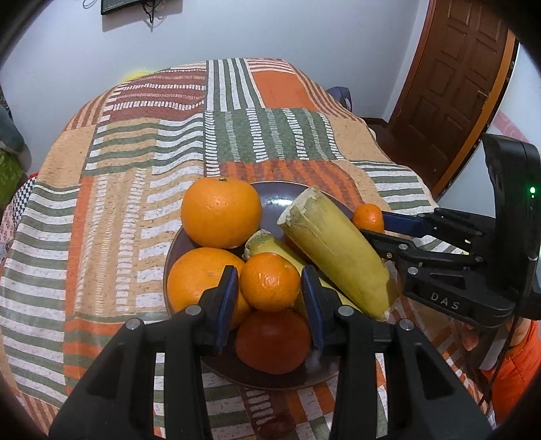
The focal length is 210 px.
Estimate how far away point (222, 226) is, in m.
0.142
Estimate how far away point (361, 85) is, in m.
1.345
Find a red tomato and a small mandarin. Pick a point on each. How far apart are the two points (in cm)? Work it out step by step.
Red tomato: pixel (274, 342), depth: about 10.8 cm
Small mandarin: pixel (269, 281), depth: about 10.2 cm
Offset in the image plane: about 4.1 cm
Depth offset = 10.8 - 10.2 = 0.6 cm
Straight-line distance = sqrt(offset in the image plane^2 + depth offset^2) = sqrt(4.1^2 + 0.6^2) = 4.1 cm
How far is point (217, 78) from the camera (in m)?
0.359
